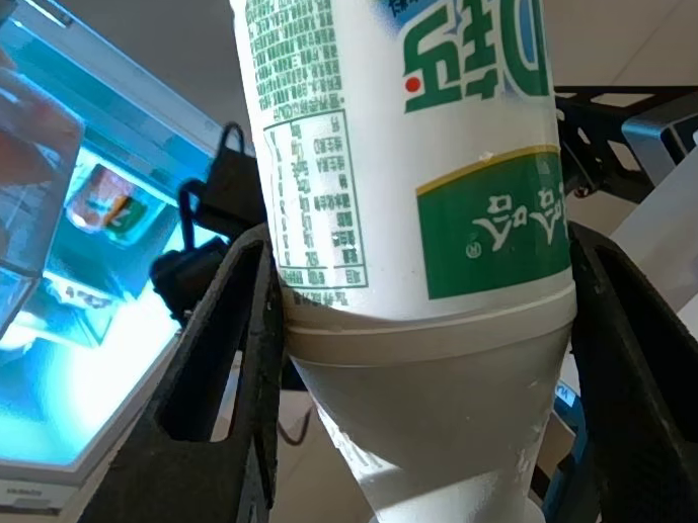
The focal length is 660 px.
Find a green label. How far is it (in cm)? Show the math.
Location: (492, 221)
Opposite edges: (484, 163), (503, 286)
Size in pixels = √((503 - 484)² + (286 - 163)²) = 124 px
Physical size ≈ 1.7 cm
Depth = focal length × physical size / size in pixels = 660 × 1.7 / 124 = 9.0 cm
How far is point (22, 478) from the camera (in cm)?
99.4
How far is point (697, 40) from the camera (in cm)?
156.4
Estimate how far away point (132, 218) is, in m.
1.04
